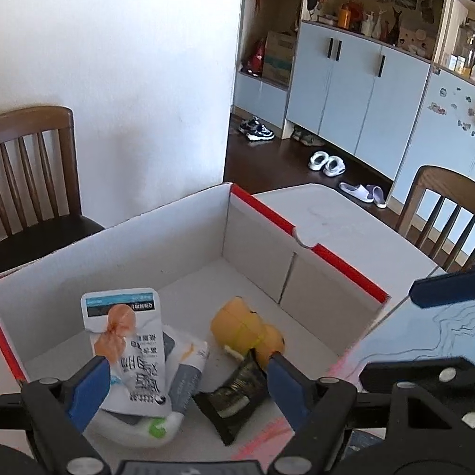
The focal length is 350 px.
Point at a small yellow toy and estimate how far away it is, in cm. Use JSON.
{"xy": [239, 329], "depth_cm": 32.3}
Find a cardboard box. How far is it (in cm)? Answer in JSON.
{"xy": [281, 44], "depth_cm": 214.4}
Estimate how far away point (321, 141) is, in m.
2.414
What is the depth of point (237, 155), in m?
2.332
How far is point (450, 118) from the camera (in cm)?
137.7
